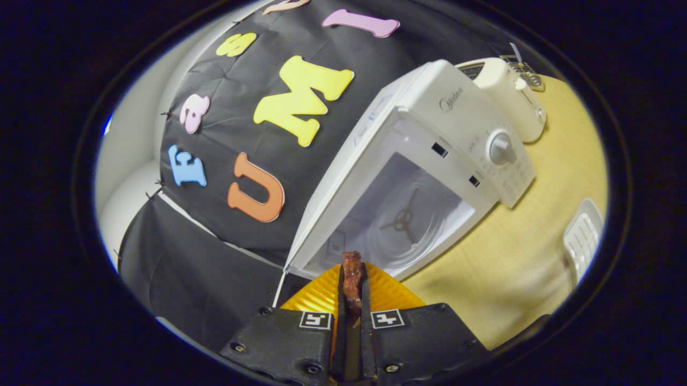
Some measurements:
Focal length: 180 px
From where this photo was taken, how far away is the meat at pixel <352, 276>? 11.2 cm
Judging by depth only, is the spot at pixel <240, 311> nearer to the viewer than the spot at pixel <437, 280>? No
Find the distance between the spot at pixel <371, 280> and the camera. 10.8 cm
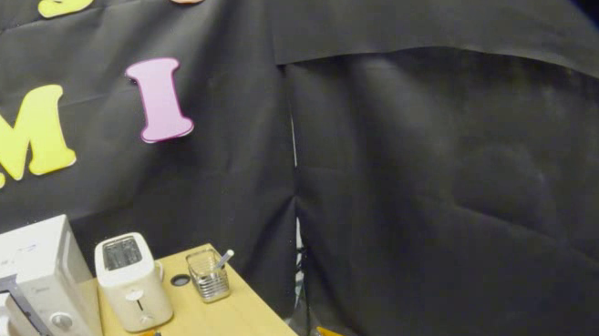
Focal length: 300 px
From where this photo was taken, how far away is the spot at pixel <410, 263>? 73.5 cm
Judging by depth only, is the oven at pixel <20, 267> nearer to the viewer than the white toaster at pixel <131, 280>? Yes
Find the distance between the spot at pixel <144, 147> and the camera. 78.8 cm
